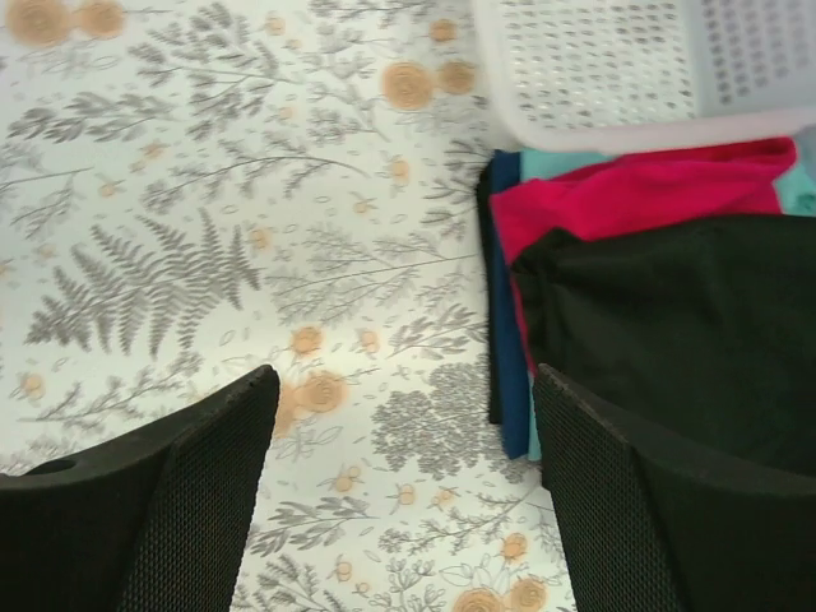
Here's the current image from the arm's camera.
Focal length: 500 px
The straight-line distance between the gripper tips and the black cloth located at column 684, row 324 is 23.3 centimetres.
